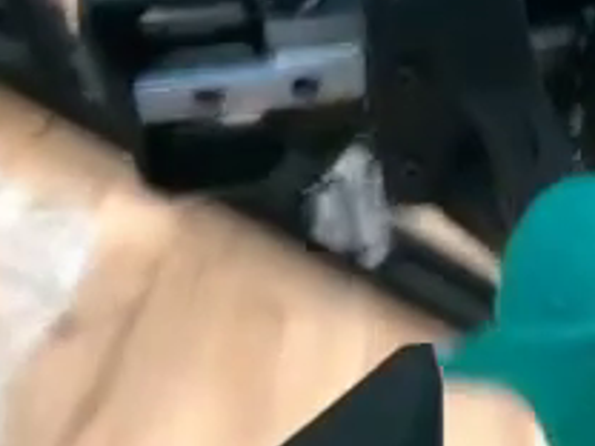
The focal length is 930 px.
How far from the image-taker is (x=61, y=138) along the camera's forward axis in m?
0.577

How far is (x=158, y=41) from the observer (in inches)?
7.55

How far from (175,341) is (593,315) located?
15.45 inches

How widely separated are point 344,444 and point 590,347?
0.055 m

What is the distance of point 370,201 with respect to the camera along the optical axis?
2.035ft

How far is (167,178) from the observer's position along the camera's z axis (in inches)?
8.25

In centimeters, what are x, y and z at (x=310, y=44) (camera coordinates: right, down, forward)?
(0.4, -3.7, 19.5)

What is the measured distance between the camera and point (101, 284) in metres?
0.505

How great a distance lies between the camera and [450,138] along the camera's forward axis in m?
0.181

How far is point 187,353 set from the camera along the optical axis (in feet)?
1.639

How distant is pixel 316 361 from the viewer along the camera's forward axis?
0.546 metres

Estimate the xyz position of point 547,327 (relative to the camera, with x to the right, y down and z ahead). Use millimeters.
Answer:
(36, 15, 130)

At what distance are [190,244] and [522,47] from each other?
1.370 ft

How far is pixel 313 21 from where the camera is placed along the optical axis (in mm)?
196

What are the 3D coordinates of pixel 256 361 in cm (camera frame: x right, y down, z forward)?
(-2.0, 7.6, 52.1)
